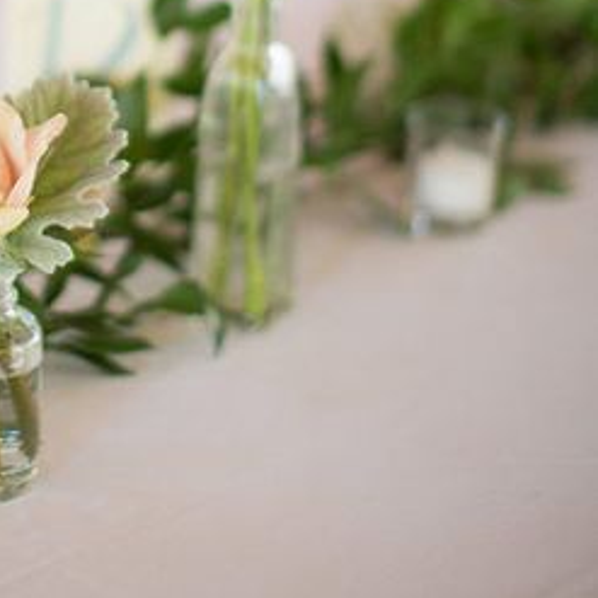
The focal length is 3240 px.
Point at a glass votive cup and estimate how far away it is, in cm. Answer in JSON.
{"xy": [453, 163], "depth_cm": 154.6}
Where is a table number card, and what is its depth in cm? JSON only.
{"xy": [76, 18], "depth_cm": 155.3}
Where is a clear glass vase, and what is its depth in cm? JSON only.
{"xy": [248, 170], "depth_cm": 141.0}
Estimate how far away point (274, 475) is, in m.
1.307
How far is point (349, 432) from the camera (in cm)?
134.2
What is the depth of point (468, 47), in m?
1.673
